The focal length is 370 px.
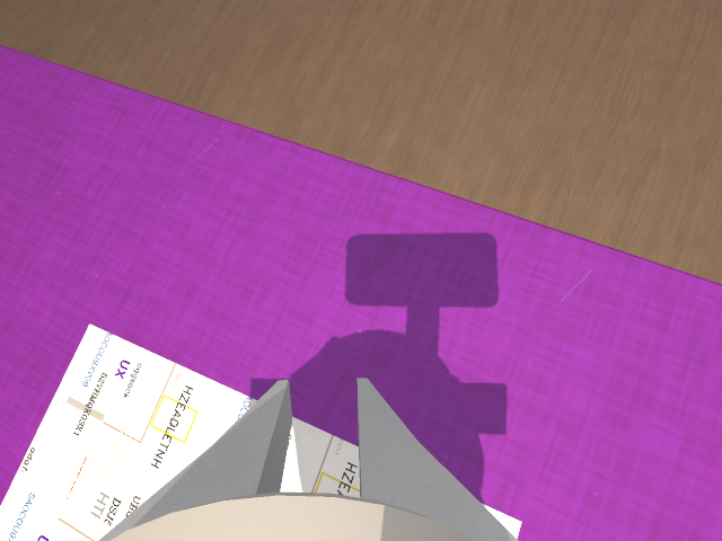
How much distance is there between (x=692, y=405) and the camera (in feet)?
0.61

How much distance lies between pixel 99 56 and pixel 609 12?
1575 millimetres

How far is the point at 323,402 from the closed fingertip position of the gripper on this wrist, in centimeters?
10.1

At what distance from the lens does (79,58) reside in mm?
1280

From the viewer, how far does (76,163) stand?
29.7cm

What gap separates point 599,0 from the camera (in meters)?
0.98

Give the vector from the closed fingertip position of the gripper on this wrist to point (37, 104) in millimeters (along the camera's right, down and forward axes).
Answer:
(-268, -188, 194)

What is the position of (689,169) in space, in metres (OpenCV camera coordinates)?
(0.751, -0.230, 0.843)

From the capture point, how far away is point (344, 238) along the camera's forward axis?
24.1cm

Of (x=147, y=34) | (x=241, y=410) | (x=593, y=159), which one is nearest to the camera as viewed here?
(x=241, y=410)

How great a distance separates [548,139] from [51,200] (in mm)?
986

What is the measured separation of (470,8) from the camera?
1045mm

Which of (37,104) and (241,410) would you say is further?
(37,104)

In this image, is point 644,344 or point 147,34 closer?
point 644,344

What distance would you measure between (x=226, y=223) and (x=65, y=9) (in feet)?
5.70

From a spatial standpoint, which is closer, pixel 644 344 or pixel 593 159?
pixel 644 344

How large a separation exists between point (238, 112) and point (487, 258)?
109.4cm

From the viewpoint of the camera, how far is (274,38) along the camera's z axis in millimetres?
1146

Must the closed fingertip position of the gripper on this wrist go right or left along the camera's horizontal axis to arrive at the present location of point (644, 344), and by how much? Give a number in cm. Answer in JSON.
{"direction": "right", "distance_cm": 16.4}

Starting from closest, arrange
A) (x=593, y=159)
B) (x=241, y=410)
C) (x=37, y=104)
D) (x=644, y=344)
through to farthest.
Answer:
(x=644, y=344) → (x=241, y=410) → (x=37, y=104) → (x=593, y=159)

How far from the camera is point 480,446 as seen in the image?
20.0cm

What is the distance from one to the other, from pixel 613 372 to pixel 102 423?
12.22 inches

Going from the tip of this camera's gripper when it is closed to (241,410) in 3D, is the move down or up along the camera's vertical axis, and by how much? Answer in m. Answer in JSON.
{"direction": "down", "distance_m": 0.043}

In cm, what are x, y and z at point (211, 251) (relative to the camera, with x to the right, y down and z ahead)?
(-10.4, -1.3, 25.7)

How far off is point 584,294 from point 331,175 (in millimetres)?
173

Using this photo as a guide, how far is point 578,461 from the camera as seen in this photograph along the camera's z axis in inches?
7.49

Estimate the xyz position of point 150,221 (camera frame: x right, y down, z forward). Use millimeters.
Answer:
(-155, -36, 271)
